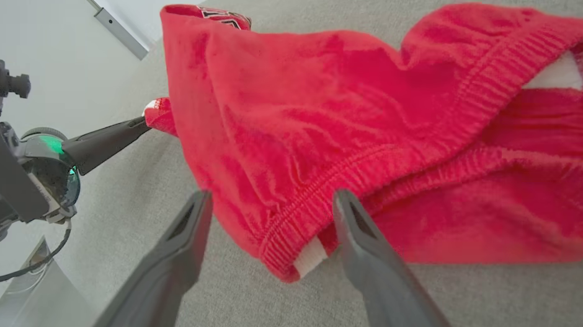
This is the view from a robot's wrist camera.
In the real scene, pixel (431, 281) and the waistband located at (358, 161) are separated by 2.2 inches, point to point.
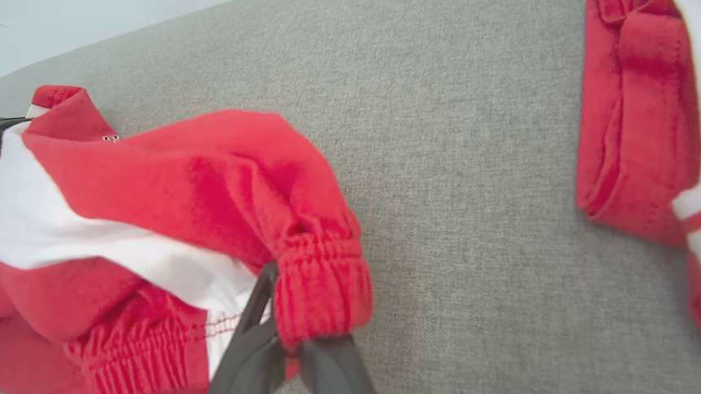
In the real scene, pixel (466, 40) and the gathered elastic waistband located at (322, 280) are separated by 6.1 inches, point to point.
